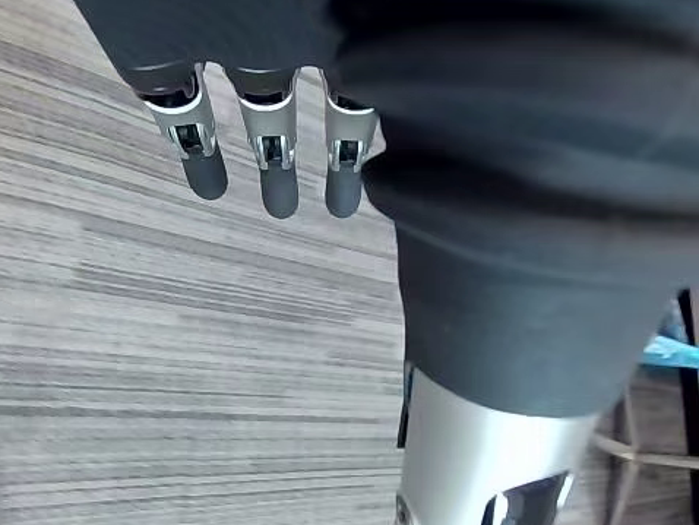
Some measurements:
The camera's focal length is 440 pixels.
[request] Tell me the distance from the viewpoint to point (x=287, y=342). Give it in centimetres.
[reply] It's 64.1 cm away.
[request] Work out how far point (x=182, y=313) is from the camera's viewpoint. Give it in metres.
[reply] About 0.572 m from the camera.
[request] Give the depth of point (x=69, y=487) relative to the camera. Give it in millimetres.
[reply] Point (x=69, y=487) sits about 479 mm away.
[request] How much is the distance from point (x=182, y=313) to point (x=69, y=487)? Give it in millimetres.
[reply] I'd say 216 mm.
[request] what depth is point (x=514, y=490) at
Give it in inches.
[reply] About 2.4 in from the camera.
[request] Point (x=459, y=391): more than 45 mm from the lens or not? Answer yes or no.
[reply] Yes
